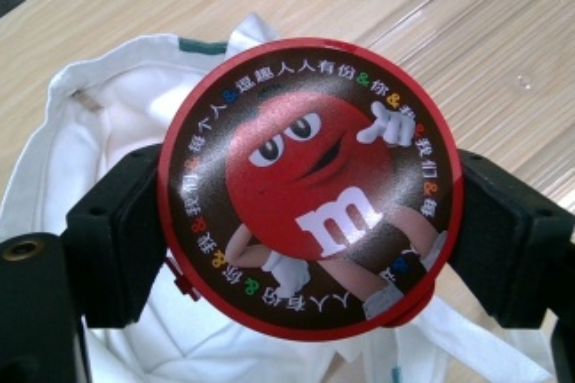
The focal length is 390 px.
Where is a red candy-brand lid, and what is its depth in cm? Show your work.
Location: (311, 178)
Edge pixels: (158, 189), (462, 189)
Span in pixels = 462 - 158 = 304 px
Actual span ≈ 6.7 cm
Distance from the camera = focal length × actual span / span in pixels = 390 × 6.7 / 304 = 8.6 cm
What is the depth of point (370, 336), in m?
0.271
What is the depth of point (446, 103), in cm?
30.8
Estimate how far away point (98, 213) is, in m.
0.072
